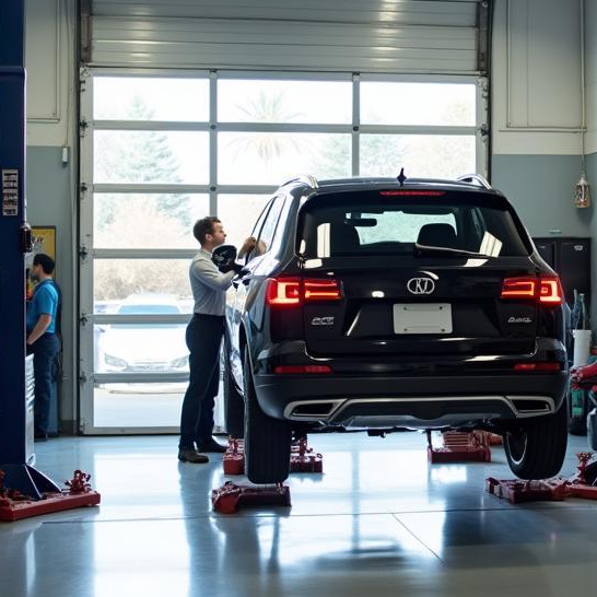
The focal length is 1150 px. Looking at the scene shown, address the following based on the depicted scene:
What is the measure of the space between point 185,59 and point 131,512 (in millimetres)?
5896

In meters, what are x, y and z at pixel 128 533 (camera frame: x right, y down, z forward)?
(-0.90, 1.24, 6.24)

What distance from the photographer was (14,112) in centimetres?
698

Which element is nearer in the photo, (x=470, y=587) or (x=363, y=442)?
(x=470, y=587)

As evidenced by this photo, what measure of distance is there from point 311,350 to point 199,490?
2422 millimetres

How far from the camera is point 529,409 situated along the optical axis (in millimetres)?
5585

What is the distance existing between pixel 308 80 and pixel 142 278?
2604 mm

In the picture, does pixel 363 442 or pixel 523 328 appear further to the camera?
pixel 363 442

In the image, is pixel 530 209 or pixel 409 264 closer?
pixel 409 264

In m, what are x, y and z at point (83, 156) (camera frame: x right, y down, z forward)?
(-2.09, -1.39, 11.34)

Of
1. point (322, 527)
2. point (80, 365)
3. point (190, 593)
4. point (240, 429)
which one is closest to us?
point (190, 593)

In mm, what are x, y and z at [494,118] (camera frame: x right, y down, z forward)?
(2030, -1862, 11733)

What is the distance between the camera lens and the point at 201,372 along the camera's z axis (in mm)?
8694

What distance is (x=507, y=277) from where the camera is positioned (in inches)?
220

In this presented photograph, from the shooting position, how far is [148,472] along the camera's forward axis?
8431 millimetres

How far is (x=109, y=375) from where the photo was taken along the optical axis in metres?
11.3

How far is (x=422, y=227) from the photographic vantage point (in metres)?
5.88

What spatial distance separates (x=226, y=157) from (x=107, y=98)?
130 centimetres

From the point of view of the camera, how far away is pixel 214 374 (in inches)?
346

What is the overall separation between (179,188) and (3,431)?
16.1ft

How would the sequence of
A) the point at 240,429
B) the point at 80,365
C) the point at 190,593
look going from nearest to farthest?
the point at 190,593 < the point at 240,429 < the point at 80,365

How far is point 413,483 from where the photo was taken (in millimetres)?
7737

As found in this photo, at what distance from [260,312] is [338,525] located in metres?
1.42
